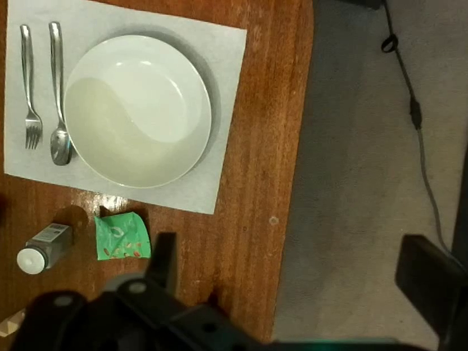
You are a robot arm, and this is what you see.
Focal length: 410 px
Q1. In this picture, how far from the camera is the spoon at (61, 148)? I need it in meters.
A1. 0.653 meters

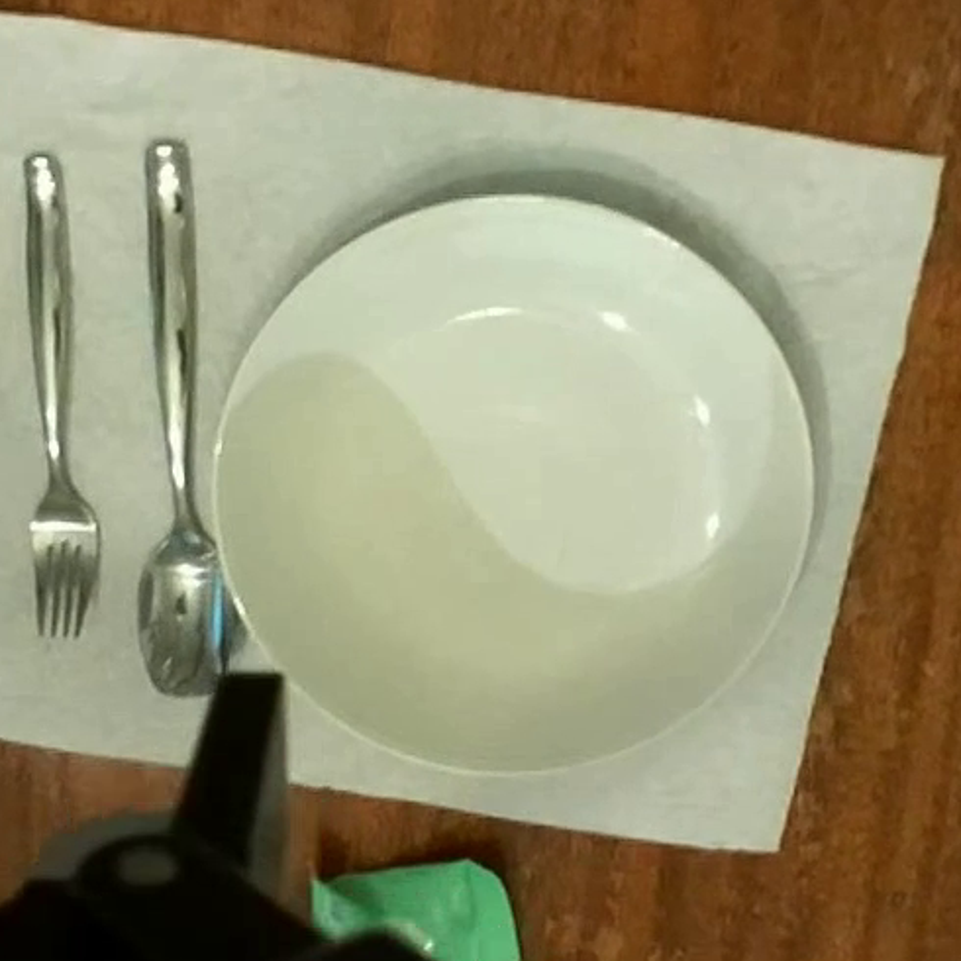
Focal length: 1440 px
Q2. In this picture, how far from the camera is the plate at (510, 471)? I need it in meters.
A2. 0.542 meters

